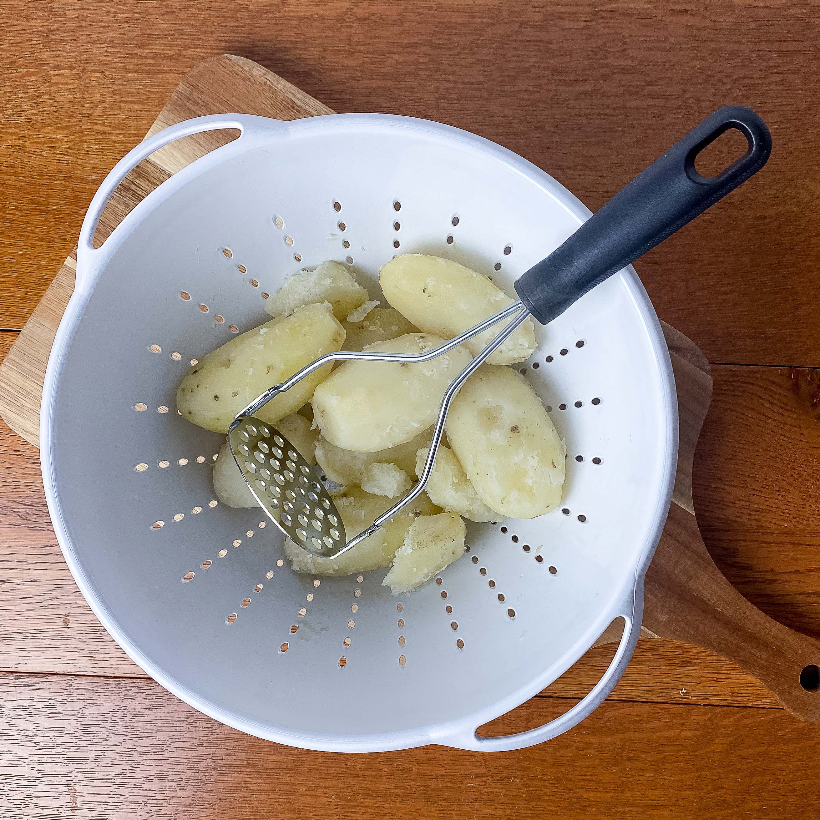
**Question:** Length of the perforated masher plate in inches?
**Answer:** It comes to about 3.2 inches.

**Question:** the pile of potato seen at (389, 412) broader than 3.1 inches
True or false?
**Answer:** true

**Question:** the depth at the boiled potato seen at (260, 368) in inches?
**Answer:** Looks like 15.8 inches.

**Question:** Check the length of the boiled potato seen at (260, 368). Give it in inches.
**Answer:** It's about 3.4 inches long.

